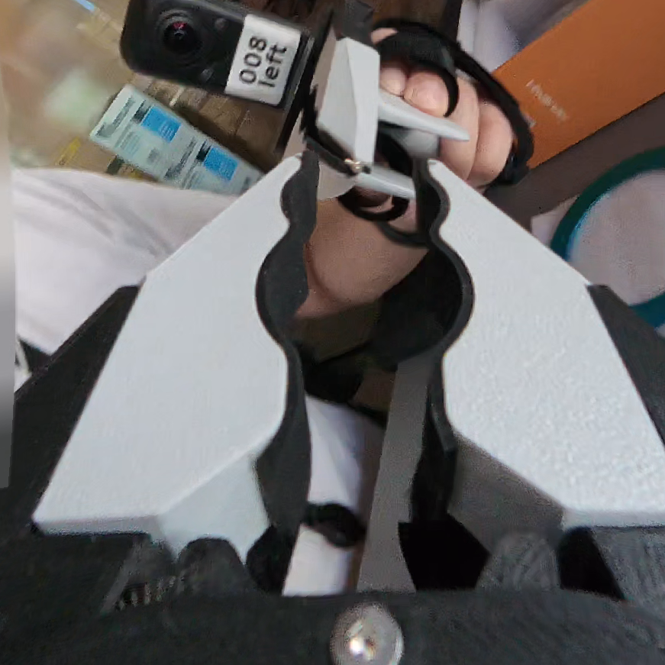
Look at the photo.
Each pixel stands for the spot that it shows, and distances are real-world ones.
(1) Kindly provide the distance between the point at column 492, row 108 and the point at column 521, row 248.
Solution: 0.196 m
(2) Distance of the point at column 48, row 179 from the lens?
Solution: 0.479 m
(3) Give me the range from the camera to the point at column 104, row 550.
Solution: 0.068 m
(4) Determine whether the point at column 492, row 108 is positioned at a distance of less than 0.13 m from the camera. (Y/N)
Solution: N
(5) Along the viewing direction, how far away is the point at column 521, row 248?
Solution: 0.100 m
